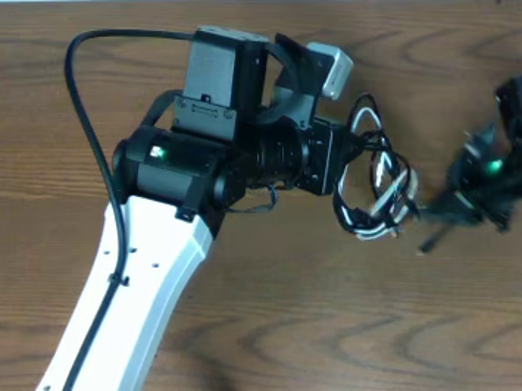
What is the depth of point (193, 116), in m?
0.512
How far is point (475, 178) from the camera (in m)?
0.804
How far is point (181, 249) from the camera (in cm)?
45.1
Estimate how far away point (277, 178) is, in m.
0.591
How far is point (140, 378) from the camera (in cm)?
44.8
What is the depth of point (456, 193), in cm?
79.6
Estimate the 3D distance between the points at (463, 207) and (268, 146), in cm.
32.6
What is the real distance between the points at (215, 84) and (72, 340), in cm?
20.9
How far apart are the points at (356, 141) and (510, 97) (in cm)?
20.6
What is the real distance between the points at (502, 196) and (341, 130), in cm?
27.4
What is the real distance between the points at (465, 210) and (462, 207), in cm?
0.6
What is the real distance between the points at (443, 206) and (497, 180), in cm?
8.7
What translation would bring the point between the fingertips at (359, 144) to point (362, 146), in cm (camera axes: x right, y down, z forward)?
0.3, 0.2, -0.6
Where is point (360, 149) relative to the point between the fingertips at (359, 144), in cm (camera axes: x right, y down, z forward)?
0.1, 0.6, -0.7
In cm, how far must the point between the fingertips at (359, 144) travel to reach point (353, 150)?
1.7
